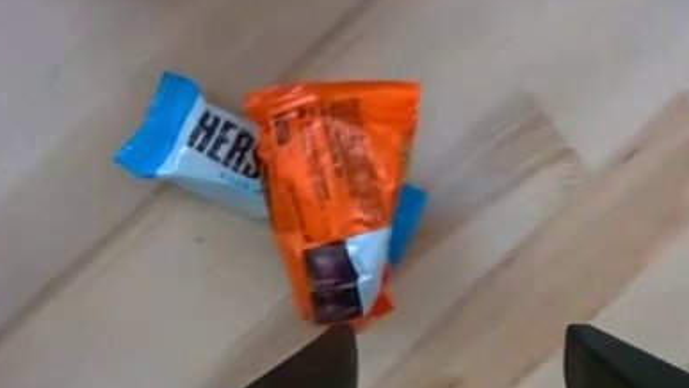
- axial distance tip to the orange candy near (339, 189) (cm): 7
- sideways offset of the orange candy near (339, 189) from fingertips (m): 0.03 left
